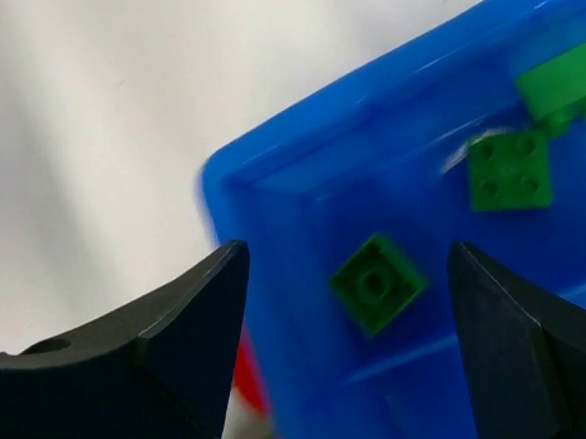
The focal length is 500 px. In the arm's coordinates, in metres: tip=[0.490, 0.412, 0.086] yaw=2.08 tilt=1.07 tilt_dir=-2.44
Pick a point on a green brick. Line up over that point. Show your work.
Green brick: pixel (379, 280)
Where the gripper would land: (397, 257)
Gap right in the image ≈ -0.008 m
Gap up in the image ≈ -0.009 m
Image right, in the arm's axes = (cos(yaw), sin(yaw)) = (cos(2.08), sin(2.08)) = (-0.487, 0.873)
Image up, in the arm's axes = (-sin(yaw), cos(yaw)) = (-0.873, -0.487)
Move = gap right × image right + gap up × image up = -0.008 × (-0.487, 0.873) + (-0.009) × (-0.873, -0.487) = (0.012, -0.003) m
New position = tip + move = (0.490, 0.412) + (0.012, -0.003) = (0.502, 0.409) m
Distance to move = √(0.012² + (-0.003)²) = 0.012 m
Already lined up (within 0.02 m)? 0.012 < 0.02, so yes
